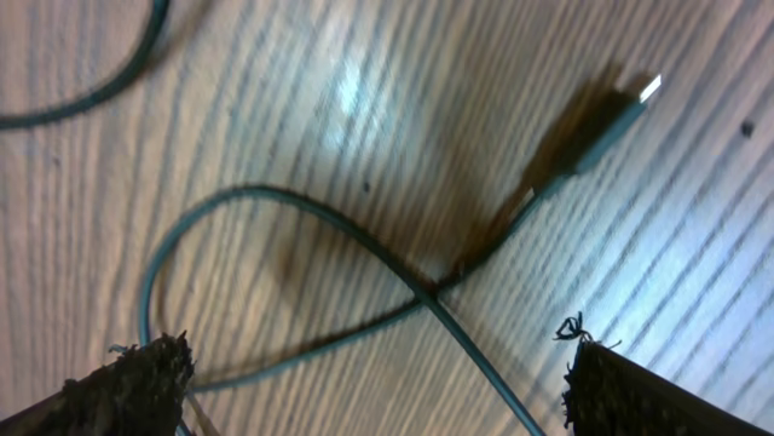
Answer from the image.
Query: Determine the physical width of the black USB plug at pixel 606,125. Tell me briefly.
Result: The real width of the black USB plug at pixel 606,125 is roughly 1.1 cm.
